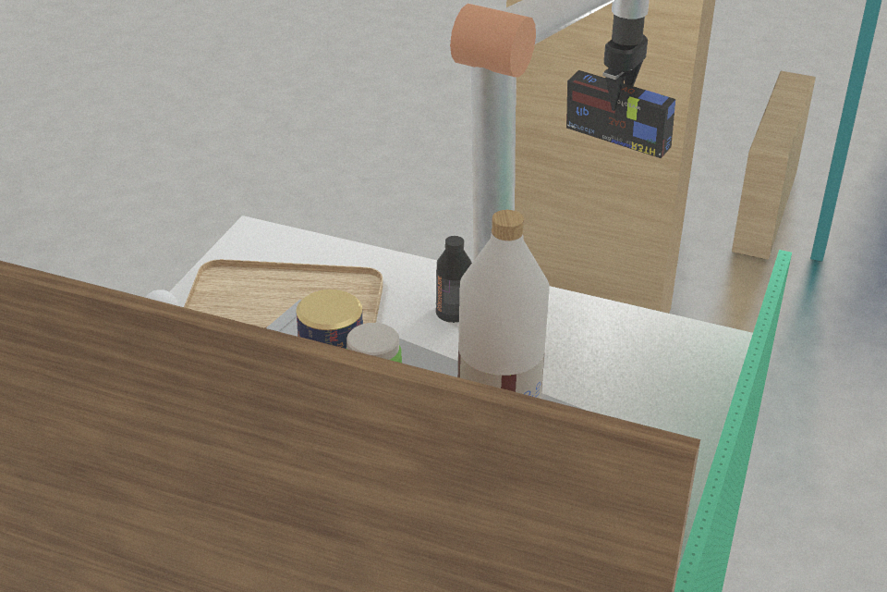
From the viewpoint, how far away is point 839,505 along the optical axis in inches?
115.20

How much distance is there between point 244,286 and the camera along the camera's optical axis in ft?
7.117

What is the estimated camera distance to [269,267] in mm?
2211

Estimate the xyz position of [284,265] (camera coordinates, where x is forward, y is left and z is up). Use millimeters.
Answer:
(2206, 271, 53)

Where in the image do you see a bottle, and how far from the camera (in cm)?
[450, 278], 205.1 cm

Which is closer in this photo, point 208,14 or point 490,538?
point 490,538

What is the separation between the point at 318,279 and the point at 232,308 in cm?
15.8

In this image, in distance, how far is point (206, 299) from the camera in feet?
7.016

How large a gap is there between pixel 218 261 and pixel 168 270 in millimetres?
1476

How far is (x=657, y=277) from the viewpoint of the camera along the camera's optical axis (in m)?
3.254

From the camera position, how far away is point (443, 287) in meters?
2.067

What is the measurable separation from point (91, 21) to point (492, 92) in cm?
374.8

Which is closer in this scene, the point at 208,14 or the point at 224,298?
the point at 224,298

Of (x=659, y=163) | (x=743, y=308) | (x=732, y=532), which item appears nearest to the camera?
(x=732, y=532)

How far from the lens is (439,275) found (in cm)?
206.1

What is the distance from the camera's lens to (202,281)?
7.147ft

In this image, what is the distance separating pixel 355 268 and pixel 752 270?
1.795 m

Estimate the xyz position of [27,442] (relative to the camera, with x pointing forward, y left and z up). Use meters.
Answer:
(1.386, 0.445, -0.157)
